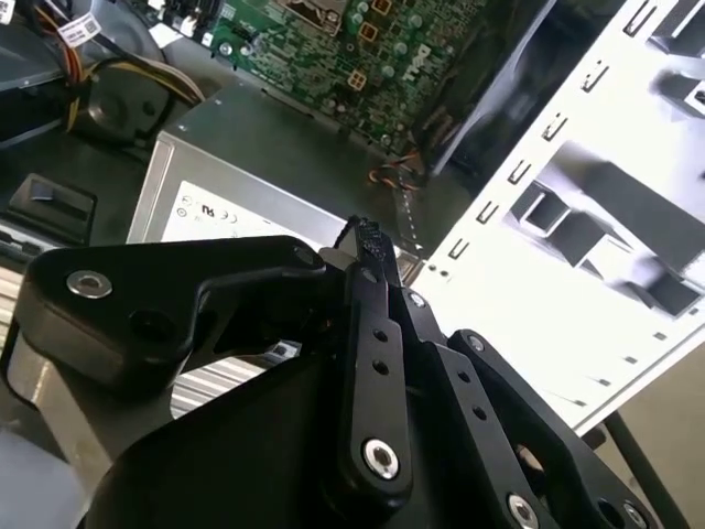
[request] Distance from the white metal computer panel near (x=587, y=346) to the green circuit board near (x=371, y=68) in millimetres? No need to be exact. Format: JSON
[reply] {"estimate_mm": 367}
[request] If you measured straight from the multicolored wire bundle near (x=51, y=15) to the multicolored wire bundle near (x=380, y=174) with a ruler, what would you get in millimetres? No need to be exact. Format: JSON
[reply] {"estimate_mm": 238}
